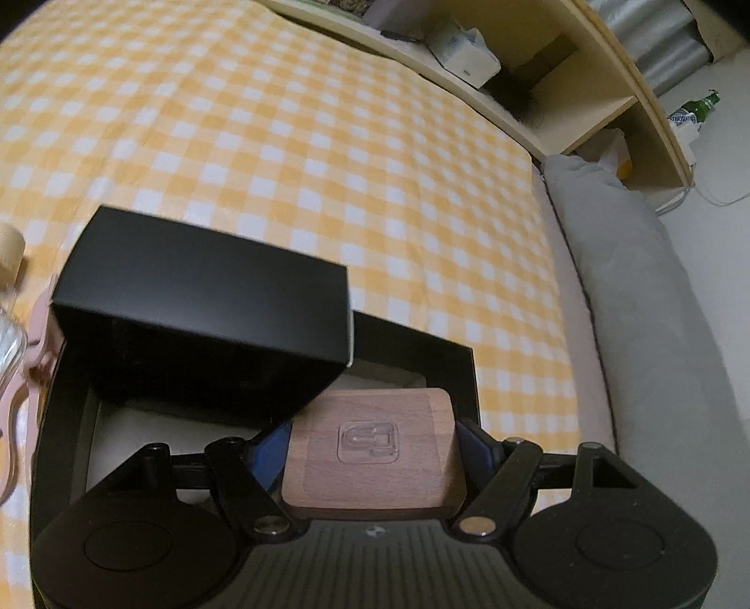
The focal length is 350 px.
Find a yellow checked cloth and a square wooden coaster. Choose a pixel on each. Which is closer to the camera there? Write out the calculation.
Yellow checked cloth: at (220, 115), depth ≈ 23.0 cm
Square wooden coaster: at (378, 453), depth ≈ 12.6 cm
Compare the depths: 12.6 < 23.0
Closer: square wooden coaster
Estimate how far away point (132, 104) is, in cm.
18.3
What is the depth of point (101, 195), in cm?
16.3
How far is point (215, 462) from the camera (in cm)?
8.6
